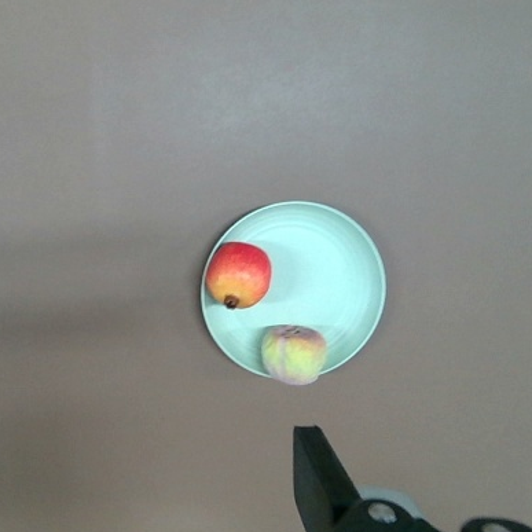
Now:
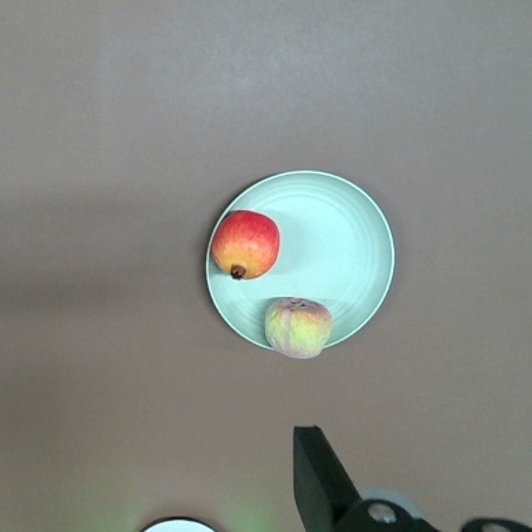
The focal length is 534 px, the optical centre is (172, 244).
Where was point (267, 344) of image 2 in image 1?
[264, 372]
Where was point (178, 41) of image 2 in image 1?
[166, 84]
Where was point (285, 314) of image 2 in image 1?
[280, 341]
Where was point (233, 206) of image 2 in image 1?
[225, 238]
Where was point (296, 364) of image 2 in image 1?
[293, 391]
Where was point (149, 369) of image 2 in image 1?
[150, 400]
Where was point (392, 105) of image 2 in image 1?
[373, 136]
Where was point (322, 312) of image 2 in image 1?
[316, 338]
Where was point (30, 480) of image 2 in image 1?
[37, 516]
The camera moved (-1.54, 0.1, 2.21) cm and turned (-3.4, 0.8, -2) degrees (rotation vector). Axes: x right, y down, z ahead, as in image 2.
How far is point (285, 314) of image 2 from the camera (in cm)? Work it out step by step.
Same point in image 1: (280, 341)
Lens distortion: small
Without the rotation = (280, 341) rotated by (3.4, -0.8, 2) degrees = (268, 312)
Parallax in x = 268 - 285 = -17 px
Pixels from centre = 268 - 172 = 96 px
Depth = (focal length * move right - pixels from centre * move ahead) / parallax = (534 * (-1.54) - 96 * 2.21) / (-17) = (-822.36 - 212.16) / (-17) = -1034.52 / (-17) = 60.9 cm
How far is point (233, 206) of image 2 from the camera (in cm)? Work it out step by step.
Same point in image 1: (225, 238)
Lens distortion: small
Without the rotation = (225, 238) rotated by (3.4, -0.8, 2) degrees = (218, 208)
Parallax in x = 218 - 233 = -15 px
Pixels from centre = 218 - 172 = 46 px
Depth = (focal length * move right - pixels from centre * move ahead) / parallax = (534 * (-1.54) - 46 * 2.21) / (-15) = (-822.36 - 101.66) / (-15) = -924.02 / (-15) = 61.6 cm
